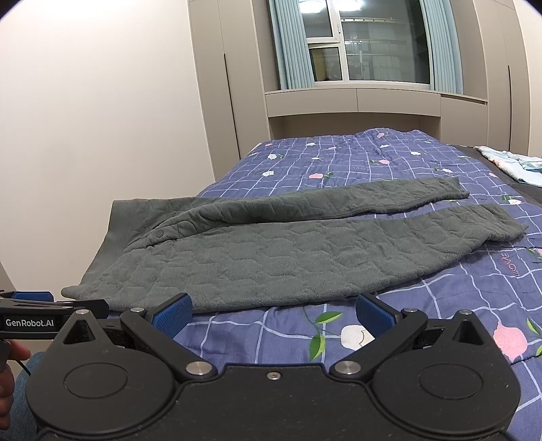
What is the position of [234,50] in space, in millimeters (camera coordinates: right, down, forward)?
(-310, -1420, 1562)

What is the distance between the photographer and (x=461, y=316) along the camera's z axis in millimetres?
74

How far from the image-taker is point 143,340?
6.6 centimetres

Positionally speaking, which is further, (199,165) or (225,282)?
(199,165)

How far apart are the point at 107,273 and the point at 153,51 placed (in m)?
1.608

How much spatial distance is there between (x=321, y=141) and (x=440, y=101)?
1.141m

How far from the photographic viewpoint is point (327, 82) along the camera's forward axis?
6.785 feet

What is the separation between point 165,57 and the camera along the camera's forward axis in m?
1.324

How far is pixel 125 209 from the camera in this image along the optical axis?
1.632ft

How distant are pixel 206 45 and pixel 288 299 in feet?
6.950

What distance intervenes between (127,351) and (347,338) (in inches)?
9.29

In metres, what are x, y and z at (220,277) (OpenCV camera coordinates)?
(-0.076, 0.060, 0.343)

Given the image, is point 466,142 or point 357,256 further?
point 466,142

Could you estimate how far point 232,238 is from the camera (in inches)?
17.15

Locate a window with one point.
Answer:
(366, 48)

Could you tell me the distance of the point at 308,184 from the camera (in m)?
0.672

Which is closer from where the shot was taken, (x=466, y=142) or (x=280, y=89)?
(x=466, y=142)

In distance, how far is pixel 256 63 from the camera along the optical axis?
159.9cm

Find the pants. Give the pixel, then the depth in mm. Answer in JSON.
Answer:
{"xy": [271, 251], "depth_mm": 393}
